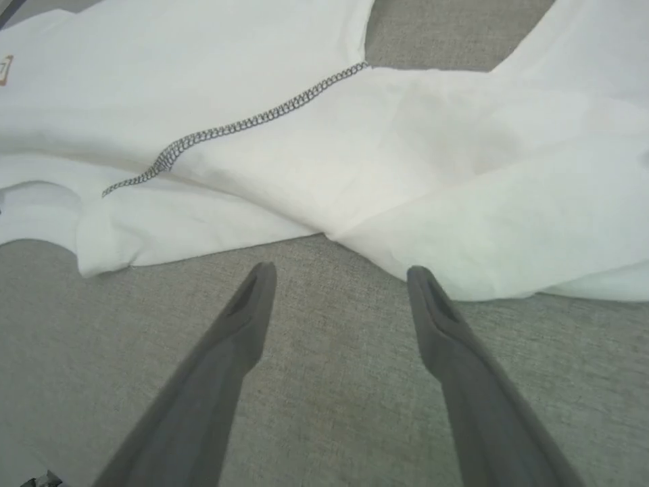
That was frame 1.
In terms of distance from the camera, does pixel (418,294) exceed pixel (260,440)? no
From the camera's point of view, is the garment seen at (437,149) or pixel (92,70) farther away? pixel (92,70)
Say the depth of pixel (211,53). 19.4 centimetres
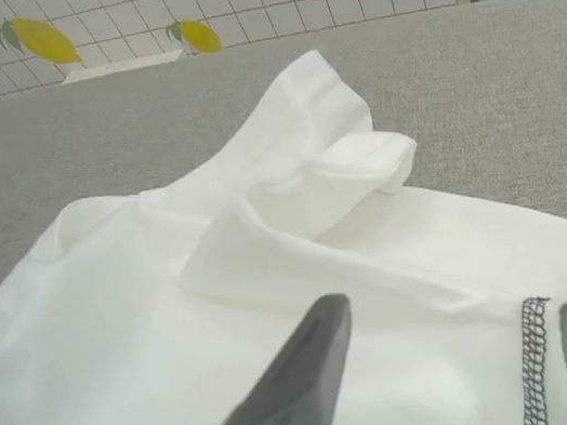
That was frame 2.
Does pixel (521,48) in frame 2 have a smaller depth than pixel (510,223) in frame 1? no
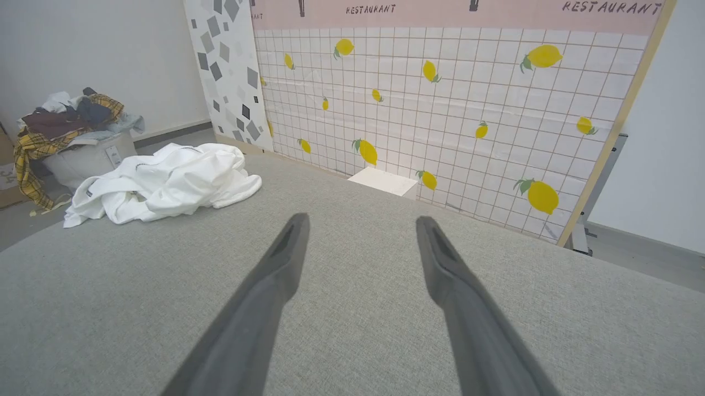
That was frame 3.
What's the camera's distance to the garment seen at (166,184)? 36.8 centimetres
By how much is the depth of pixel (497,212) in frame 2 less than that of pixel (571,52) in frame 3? 40.1 centimetres
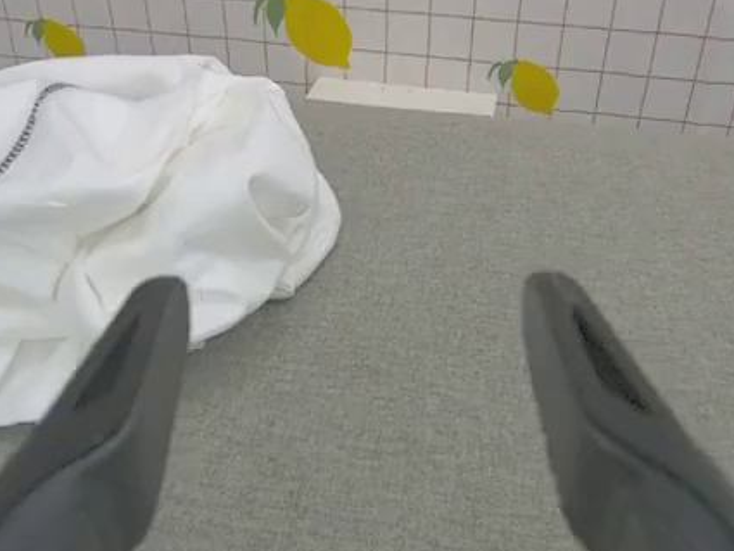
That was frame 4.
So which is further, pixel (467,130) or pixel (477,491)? pixel (467,130)
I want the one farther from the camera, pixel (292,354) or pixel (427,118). pixel (427,118)
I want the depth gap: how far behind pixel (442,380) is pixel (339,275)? 4.7 centimetres
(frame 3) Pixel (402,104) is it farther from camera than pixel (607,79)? yes
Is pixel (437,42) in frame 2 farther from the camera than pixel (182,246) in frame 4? yes
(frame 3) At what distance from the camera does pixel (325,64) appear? 99.4 centimetres
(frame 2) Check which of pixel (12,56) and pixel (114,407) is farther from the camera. pixel (12,56)
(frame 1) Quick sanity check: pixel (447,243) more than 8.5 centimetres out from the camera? yes
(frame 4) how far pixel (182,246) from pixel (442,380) 10.2 centimetres
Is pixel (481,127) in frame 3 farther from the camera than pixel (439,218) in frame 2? yes
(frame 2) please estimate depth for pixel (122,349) 21.1 centimetres
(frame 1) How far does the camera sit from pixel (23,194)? 23.4 centimetres
